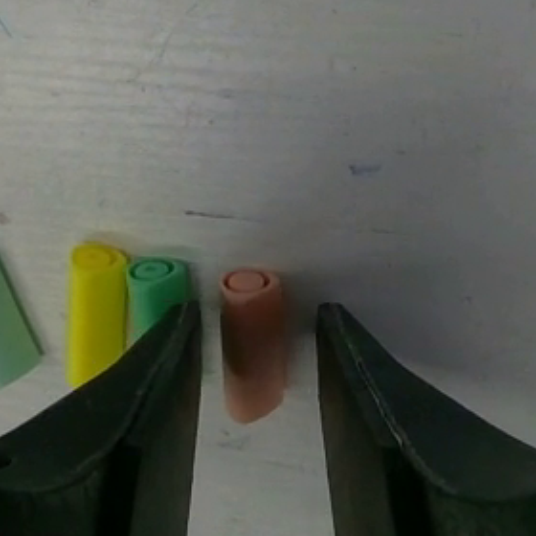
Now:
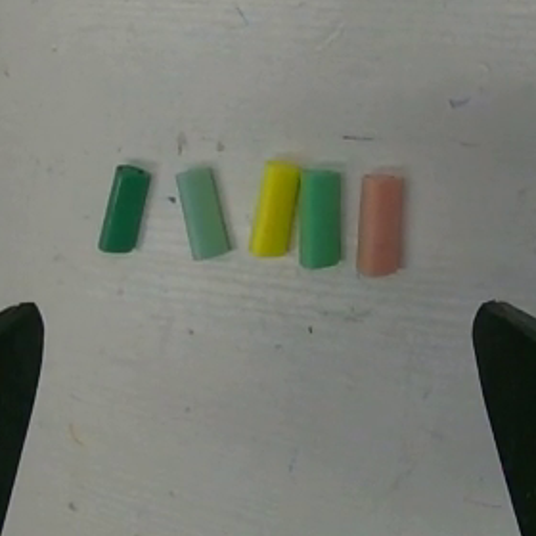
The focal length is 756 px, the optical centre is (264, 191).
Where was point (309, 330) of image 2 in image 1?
hidden
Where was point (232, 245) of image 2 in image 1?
[44, 348]
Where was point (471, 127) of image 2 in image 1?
[386, 206]
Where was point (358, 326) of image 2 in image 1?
[236, 454]
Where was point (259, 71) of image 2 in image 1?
[42, 110]
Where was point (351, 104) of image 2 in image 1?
[193, 165]
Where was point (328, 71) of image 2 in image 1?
[151, 114]
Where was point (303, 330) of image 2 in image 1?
hidden
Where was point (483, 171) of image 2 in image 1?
[405, 270]
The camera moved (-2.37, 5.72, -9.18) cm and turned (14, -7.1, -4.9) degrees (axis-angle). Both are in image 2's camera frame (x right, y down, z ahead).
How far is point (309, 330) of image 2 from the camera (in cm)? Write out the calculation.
Match in image 1: hidden, so can't triangulate
Depth ≈ 25.3 cm
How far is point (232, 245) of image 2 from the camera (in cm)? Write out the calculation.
Match in image 1: (44, 348)
Lens distortion: small
With the camera's turn undone = (44, 348) rotated by (-14, 7.1, 4.9) degrees = (108, 530)
Disparity in y = 530 − 245 = 285 px
Pixels from centre = 530 − 191 = 339 px
Depth = (focal length × move down − pixels from centre × move ahead) ÷ disparity = (756 × 5.72 − 339 × (-9.18)) ÷ 285 = (4324.32 − (-3112.02)) ÷ 285 = 7436.34 ÷ 285 = 26.1 cm
